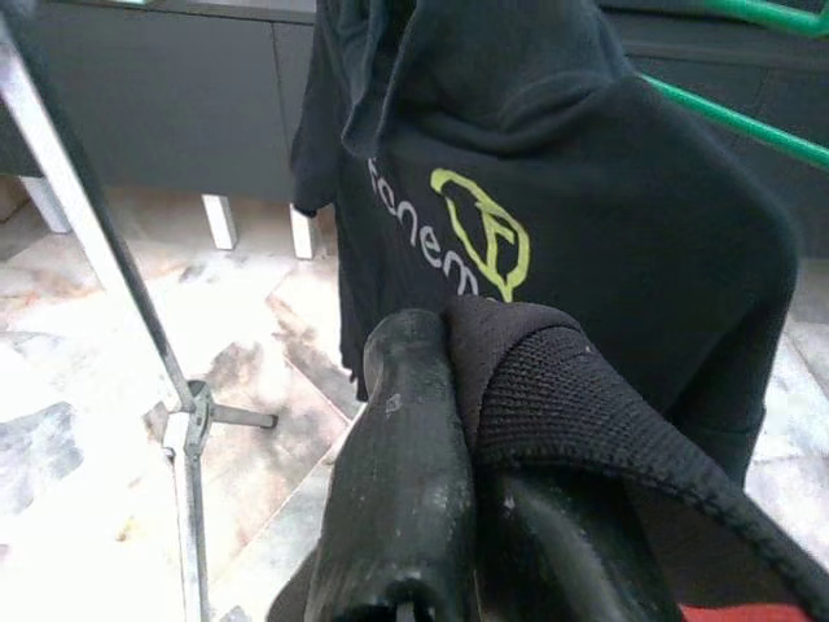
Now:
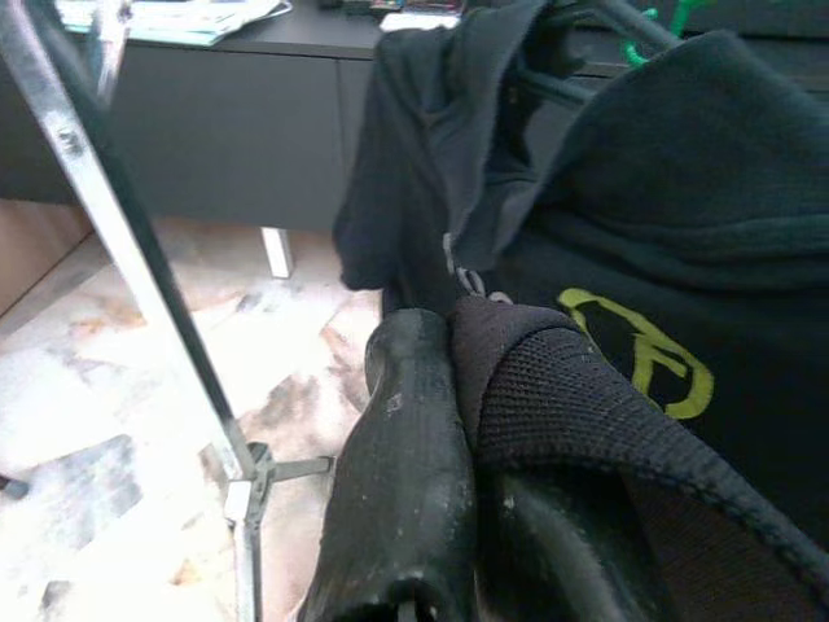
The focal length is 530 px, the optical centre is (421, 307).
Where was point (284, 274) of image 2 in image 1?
[228, 245]
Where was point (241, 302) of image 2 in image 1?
[184, 273]
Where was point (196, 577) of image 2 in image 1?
[141, 532]
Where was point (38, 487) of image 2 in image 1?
out of view
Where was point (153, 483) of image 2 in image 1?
[95, 447]
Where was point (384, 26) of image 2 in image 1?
out of view
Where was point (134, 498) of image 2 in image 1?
[75, 462]
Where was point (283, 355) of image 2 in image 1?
[227, 323]
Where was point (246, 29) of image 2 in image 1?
out of view
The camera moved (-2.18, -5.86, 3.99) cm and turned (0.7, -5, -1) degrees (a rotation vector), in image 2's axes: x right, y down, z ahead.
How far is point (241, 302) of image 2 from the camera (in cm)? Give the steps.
In image 1: (184, 273)
Lens distortion: small
With the camera's turn undone = (184, 273) rotated by (-0.7, 5, 1) degrees = (238, 277)
Parallax in y = 277 - 302 = -25 px
Pixels from centre = 277 - 307 = -30 px
Depth = (focal length * move down - pixels from centre * move ahead) / parallax = (530 * (-5.86) - (-30) * 3.99) / (-25) = (-3105.8 - (-119.7)) / (-25) = -2986.1 / (-25) = 119.4 cm
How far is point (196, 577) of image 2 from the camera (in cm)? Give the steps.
In image 1: (141, 532)
Lens distortion: small
With the camera's turn undone = (141, 532) rotated by (-0.7, 5, 1) degrees = (193, 526)
Parallax in y = 526 - 577 = -51 px
Pixels from centre = 526 - 307 = 219 px
Depth = (focal length * move down - pixels from centre * move ahead) / parallax = (530 * (-5.86) - 219 * 3.99) / (-51) = (-3105.8 - 873.81) / (-51) = -3979.61 / (-51) = 78.0 cm
